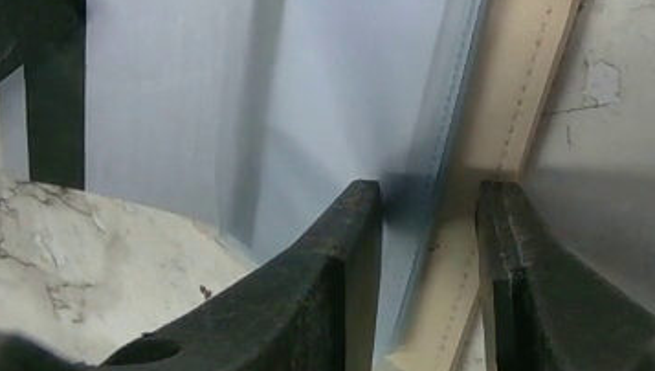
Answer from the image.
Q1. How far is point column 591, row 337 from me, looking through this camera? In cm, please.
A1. It's 7.5 cm away.

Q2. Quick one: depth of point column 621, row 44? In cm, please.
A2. 12.2 cm from the camera.

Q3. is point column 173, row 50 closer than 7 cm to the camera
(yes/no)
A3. No.

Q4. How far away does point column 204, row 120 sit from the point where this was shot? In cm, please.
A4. 17.6 cm.

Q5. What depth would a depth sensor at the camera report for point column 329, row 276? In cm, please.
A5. Around 10.1 cm.

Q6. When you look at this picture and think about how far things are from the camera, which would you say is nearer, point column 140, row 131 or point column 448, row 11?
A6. Point column 448, row 11, it seems.

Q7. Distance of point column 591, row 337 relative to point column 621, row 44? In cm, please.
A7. ~6.4 cm

